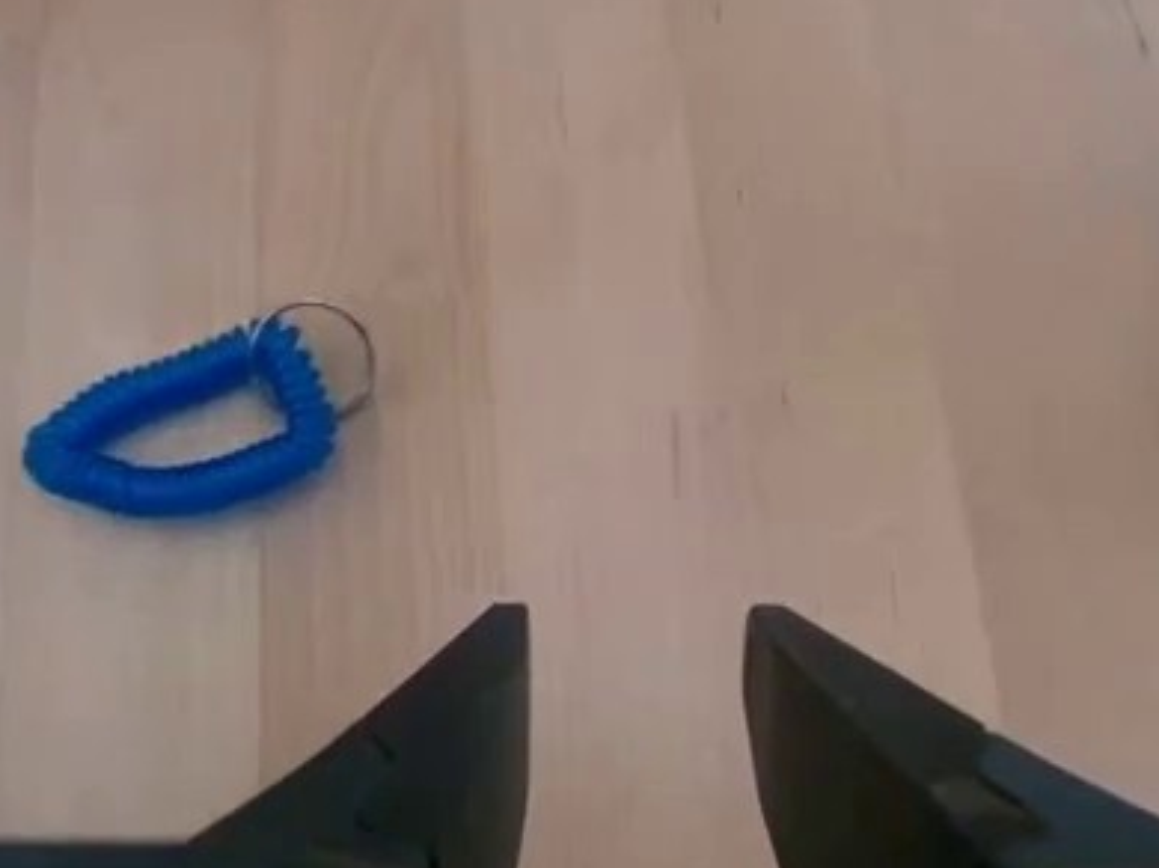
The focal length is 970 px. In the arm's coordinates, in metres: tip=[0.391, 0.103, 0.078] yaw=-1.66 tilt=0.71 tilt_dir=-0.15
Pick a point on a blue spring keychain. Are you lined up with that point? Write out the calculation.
Blue spring keychain: at (257, 352)
Going straight down, the gripper lands at: (578, 749)
Gap right in the picture ≈ -0.063 m
Gap up in the picture ≈ 0.072 m
Picture right, in the arm's axes = (cos(yaw), sin(yaw)) = (cos(-1.66), sin(-1.66)) = (-0.089, -0.996)
Picture up, in the arm's axes = (-sin(yaw), cos(yaw)) = (0.996, -0.089)
Move = gap right · picture right + gap up · picture up = -0.063 · (-0.089, -0.996) + 0.072 · (0.996, -0.089) = (0.077, 0.056) m
New position = tip + move = (0.391, 0.103) + (0.077, 0.056) = (0.468, 0.159) m
Length of the move = √(0.077² + 0.056²) = 0.095 m
Lined up (within 0.02 m)? 0.095 ≥ 0.02, so no
